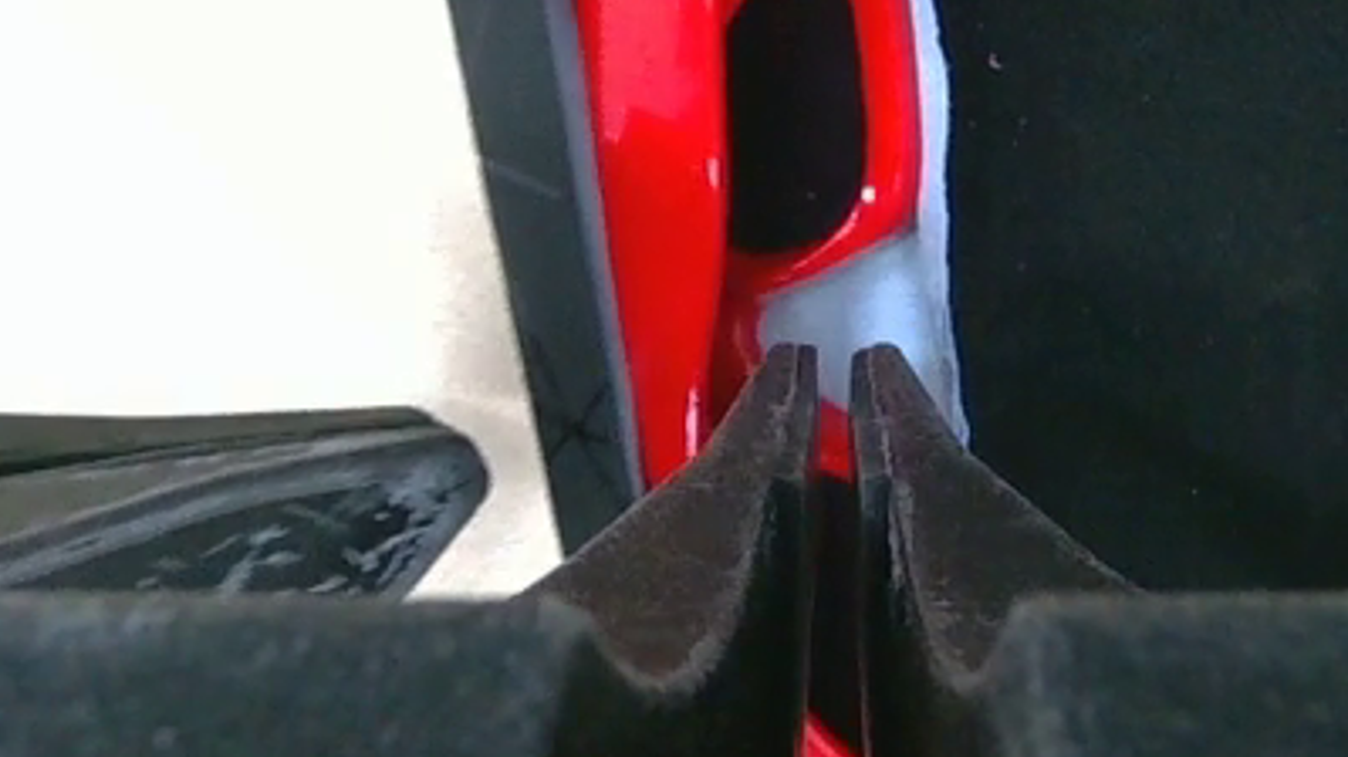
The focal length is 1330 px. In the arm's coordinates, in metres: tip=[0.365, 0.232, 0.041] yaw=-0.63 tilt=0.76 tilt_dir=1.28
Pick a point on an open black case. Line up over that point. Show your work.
Open black case: at (1157, 79)
Where the gripper would land: (900, 312)
Error right in the picture ≈ 0.034 m
Error up in the picture ≈ 0.033 m
Picture right, in the arm's axes = (cos(yaw), sin(yaw)) = (cos(-0.63), sin(-0.63)) = (0.808, -0.589)
Picture up, in the arm's axes = (-sin(yaw), cos(yaw)) = (0.589, 0.808)
Move = error right × picture right + error up × picture up = 0.034 × (0.808, -0.589) + 0.033 × (0.589, 0.808) = (0.047, 0.007) m
New position = tip + move = (0.365, 0.232) + (0.047, 0.007) = (0.412, 0.239) m
Distance to move = √(0.047² + 0.007²) = 0.048 m
Lined up before moving (within 0.02 m)? 0.048 ≥ 0.02, so no
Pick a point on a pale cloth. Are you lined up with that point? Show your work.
Pale cloth: at (883, 309)
Where the gripper would land: (900, 312)
Error right in the picture ≈ 0.003 m
Error up in the picture ≈ 0.006 m
Picture right, in the arm's axes = (cos(yaw), sin(yaw)) = (cos(-0.63), sin(-0.63)) = (0.808, -0.589)
Picture up, in the arm's axes = (-sin(yaw), cos(yaw)) = (0.589, 0.808)
Move = error right × picture right + error up × picture up = 0.003 × (0.808, -0.589) + 0.006 × (0.589, 0.808) = (0.006, 0.003) m
New position = tip + move = (0.365, 0.232) + (0.006, 0.003) = (0.371, 0.235) m
Distance to move = √(0.006² + 0.003²) = 0.007 m
Lined up (within 0.02 m)? 0.007 < 0.02, so yes
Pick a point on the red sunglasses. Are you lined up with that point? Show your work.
Red sunglasses: at (640, 45)
Where the gripper would land: (900, 312)
Error right in the picture ≈ -0.020 m
Error up in the picture ≈ 0.036 m
Picture right, in the arm's axes = (cos(yaw), sin(yaw)) = (cos(-0.63), sin(-0.63)) = (0.808, -0.589)
Picture up, in the arm's axes = (-sin(yaw), cos(yaw)) = (0.589, 0.808)
Move = error right × picture right + error up × picture up = -0.020 × (0.808, -0.589) + 0.036 × (0.589, 0.808) = (0.005, 0.041) m
New position = tip + move = (0.365, 0.232) + (0.005, 0.041) = (0.370, 0.273) m
Distance to move = √(0.005² + 0.041²) = 0.041 m
Lined up (within 0.02 m)? 0.041 ≥ 0.02, so no
